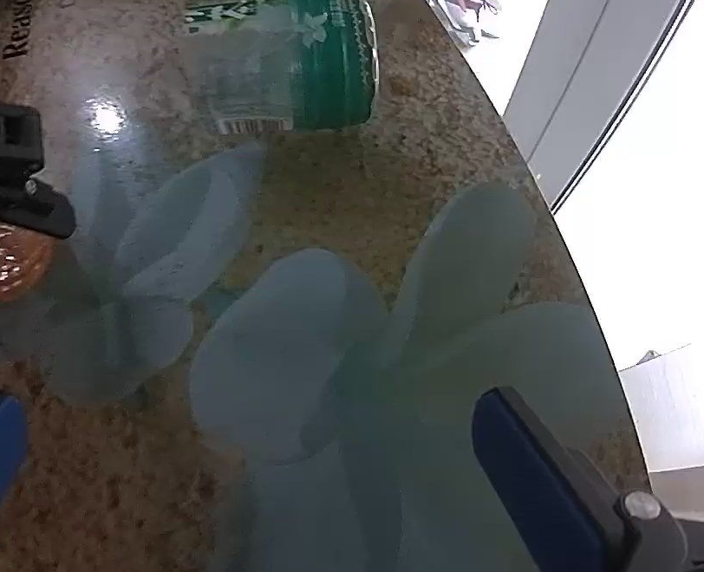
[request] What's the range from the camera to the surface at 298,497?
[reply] 7.6 inches.
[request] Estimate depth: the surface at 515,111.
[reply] 30.4 inches.
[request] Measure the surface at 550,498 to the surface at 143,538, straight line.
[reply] 6.4 inches.
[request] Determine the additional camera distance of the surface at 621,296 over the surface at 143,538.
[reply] 21.5 inches.
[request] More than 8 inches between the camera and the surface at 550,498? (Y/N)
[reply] N.
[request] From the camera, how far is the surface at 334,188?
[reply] 9.6 inches.
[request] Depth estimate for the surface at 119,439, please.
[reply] 7.7 inches.
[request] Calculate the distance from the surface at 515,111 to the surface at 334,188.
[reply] 24.9 inches.
